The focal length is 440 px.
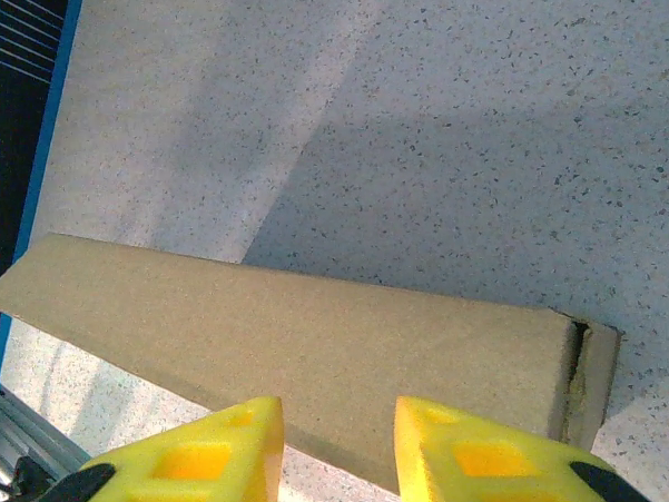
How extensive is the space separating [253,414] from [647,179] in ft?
0.79

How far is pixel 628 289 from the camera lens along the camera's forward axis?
224 millimetres

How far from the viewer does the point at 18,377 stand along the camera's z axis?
602 mm

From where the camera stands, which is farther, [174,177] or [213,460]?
[174,177]

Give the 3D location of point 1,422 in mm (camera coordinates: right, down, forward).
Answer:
(-474, 244, 609)

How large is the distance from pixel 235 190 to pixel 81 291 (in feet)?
0.65

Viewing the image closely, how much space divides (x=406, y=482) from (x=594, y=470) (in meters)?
0.03

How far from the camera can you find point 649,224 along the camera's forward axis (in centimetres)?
22.3

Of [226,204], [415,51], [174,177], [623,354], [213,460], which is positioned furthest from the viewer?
[174,177]

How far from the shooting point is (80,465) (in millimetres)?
478

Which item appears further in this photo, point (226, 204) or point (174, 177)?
point (174, 177)

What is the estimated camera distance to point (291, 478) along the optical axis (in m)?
0.32

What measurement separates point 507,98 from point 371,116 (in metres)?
0.10

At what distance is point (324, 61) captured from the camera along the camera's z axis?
36.8 centimetres

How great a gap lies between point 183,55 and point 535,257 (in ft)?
1.44

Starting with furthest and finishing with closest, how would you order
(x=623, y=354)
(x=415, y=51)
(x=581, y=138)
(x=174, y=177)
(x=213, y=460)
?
(x=174, y=177)
(x=415, y=51)
(x=581, y=138)
(x=623, y=354)
(x=213, y=460)

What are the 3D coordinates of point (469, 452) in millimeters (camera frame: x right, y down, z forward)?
(22, 33, 70)

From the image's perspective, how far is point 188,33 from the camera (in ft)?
1.61

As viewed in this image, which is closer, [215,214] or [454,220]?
[454,220]

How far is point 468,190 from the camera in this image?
0.920ft

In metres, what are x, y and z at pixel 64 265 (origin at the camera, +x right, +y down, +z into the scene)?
(-0.154, 0.008, 0.246)

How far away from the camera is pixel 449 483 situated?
58mm

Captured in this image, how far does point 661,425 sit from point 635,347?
3.7 centimetres
